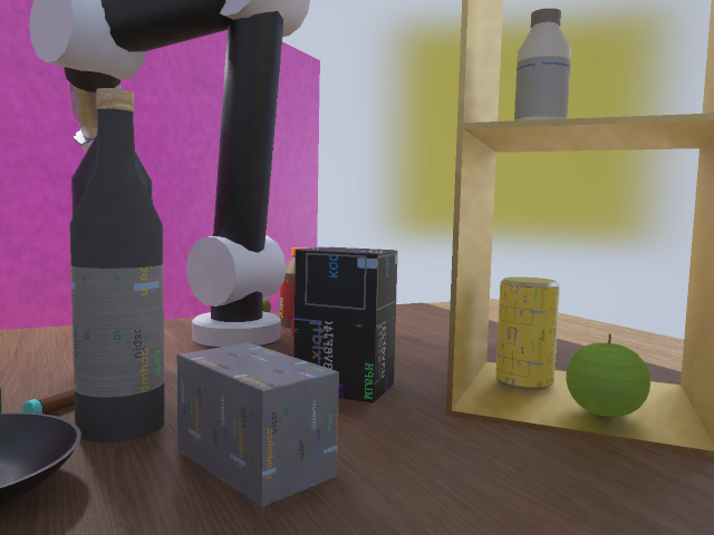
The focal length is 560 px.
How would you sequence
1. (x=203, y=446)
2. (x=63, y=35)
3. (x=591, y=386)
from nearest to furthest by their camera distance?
(x=203, y=446), (x=591, y=386), (x=63, y=35)

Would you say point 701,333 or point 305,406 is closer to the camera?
point 305,406

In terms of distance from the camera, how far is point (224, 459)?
1.359 feet

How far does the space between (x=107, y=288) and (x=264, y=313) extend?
449 millimetres

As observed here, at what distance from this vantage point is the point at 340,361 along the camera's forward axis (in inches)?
23.94

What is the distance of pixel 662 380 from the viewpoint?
2.321ft

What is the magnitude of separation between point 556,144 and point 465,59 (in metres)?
0.170

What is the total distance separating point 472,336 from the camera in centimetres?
64.7

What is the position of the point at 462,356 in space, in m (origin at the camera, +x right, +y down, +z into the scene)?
(0.112, 0.094, 0.599)

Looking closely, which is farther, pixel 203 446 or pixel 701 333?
pixel 701 333

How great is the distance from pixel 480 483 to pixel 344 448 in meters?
0.119

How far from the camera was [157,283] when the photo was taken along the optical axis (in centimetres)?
50.1

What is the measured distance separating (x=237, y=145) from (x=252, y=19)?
172mm

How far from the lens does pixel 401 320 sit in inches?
42.01

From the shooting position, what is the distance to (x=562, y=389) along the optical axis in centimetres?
64.2

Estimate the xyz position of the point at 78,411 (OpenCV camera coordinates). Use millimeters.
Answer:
(-241, 125, 490)

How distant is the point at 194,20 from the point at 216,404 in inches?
22.76

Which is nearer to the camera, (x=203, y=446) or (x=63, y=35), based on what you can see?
(x=203, y=446)

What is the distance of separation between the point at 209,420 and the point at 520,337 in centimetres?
36.1

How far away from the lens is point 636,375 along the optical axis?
1.735ft

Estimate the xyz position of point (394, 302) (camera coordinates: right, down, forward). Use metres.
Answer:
(0.043, 0.040, 0.647)

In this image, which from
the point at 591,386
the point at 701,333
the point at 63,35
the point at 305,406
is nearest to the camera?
the point at 305,406

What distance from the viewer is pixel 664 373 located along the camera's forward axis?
2.423 feet
